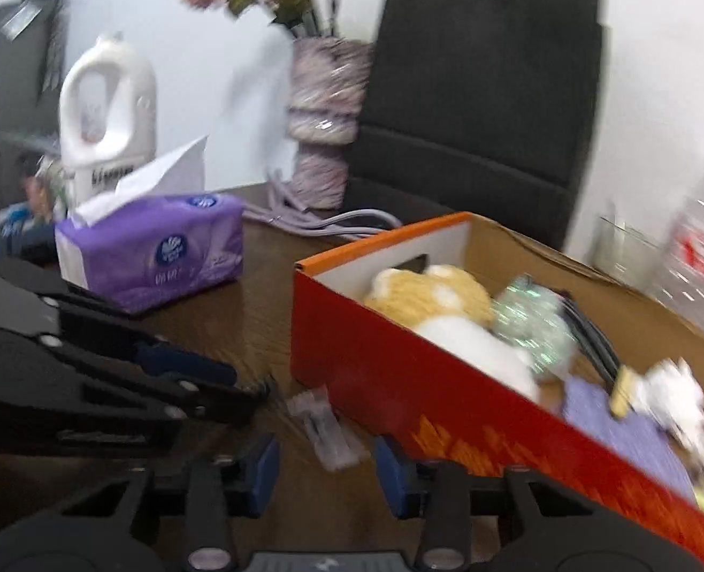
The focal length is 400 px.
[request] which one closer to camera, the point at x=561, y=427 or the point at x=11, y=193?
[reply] the point at x=561, y=427
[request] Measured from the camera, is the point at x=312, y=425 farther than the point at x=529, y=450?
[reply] yep
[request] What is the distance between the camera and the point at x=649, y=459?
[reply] roughly 17.9cm
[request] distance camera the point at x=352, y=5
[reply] roughly 51.5cm
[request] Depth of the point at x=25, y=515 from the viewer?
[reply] roughly 11.3cm
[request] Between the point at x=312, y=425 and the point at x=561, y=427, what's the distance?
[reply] roughly 12.2cm
